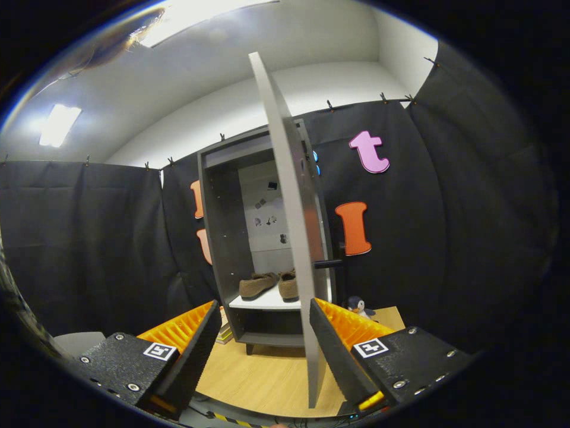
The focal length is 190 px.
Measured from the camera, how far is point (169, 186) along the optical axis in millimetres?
1270

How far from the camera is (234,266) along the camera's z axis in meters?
0.666

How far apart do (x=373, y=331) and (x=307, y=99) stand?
1.781 meters

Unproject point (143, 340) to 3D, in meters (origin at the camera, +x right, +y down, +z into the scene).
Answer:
(-0.070, 0.074, 0.057)

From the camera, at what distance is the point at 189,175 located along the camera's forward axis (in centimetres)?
123.0

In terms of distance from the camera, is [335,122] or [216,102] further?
[216,102]

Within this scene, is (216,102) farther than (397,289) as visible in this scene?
Yes

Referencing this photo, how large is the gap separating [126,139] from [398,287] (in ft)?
11.898

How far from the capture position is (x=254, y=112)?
1602 millimetres

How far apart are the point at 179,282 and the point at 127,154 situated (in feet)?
7.977

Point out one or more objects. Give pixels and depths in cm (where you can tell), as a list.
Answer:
- dark shoe cabinet (225, 238): 65.7 cm
- small penguin toy (358, 307): 62.2 cm
- pale wooden floor (257, 371)
- open cabinet door (294, 238)

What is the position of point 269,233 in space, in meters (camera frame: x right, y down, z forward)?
(-0.066, 0.097, 0.825)

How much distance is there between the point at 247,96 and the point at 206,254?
1.772m

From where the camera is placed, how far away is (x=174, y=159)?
1329 millimetres

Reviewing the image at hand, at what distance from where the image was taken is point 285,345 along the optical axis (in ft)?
1.680

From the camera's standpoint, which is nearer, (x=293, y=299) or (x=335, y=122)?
(x=293, y=299)

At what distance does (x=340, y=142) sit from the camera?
92.3 centimetres

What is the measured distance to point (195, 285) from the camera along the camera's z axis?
3.680 feet
